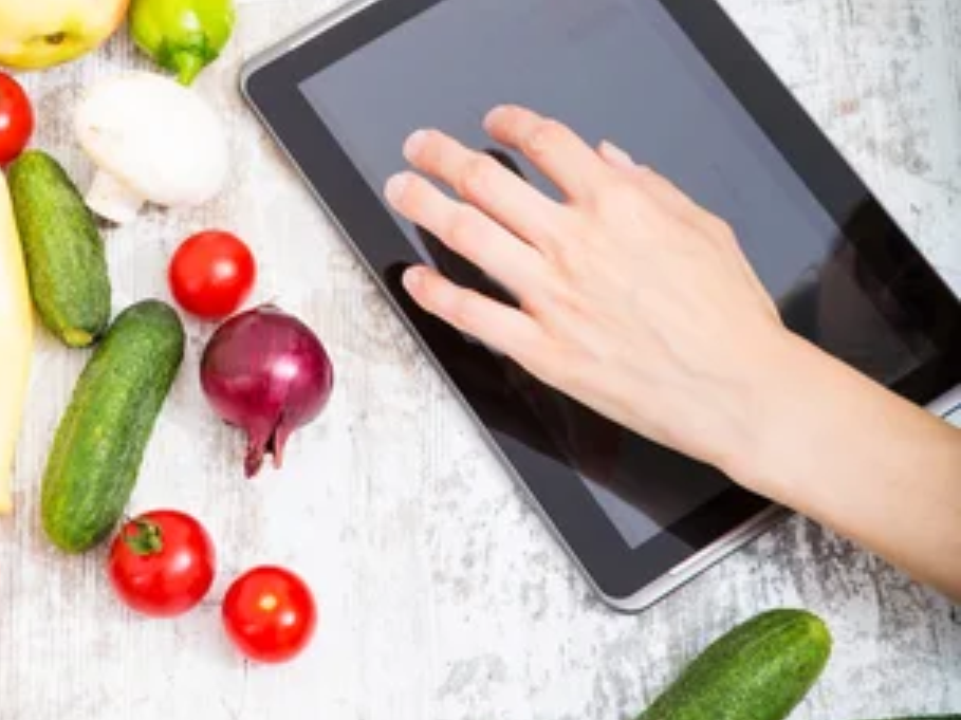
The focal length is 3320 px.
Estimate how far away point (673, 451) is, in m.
1.280
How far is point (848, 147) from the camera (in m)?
1.353
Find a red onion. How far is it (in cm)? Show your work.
Location: (268, 379)
Endpoints: (261, 309), (274, 464)
Span in the image = √((274 - 261)² + (464 - 309)²) = 156 px
True span ≈ 5.9 cm
Depth = focal length · true span / span in the image = 3320 · 5.9 / 156 = 125.6 cm
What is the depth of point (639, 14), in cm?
134.5
